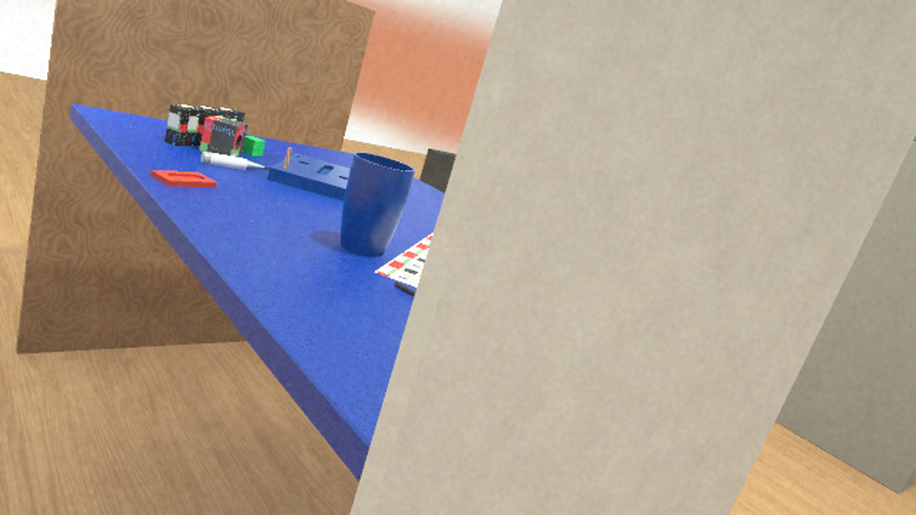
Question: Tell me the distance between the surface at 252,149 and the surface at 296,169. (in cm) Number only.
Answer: 15.0

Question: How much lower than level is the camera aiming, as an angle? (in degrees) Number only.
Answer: 15

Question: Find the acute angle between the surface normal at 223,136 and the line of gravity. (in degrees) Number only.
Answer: 90

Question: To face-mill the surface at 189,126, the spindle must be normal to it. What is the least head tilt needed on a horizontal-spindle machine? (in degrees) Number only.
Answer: 0

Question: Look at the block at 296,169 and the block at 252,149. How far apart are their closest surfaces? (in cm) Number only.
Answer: 5.5

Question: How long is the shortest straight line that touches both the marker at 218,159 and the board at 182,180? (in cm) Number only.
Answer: 9.2

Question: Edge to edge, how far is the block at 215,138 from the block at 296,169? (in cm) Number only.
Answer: 8.1

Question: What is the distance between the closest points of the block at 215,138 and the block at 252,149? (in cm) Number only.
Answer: 2.0

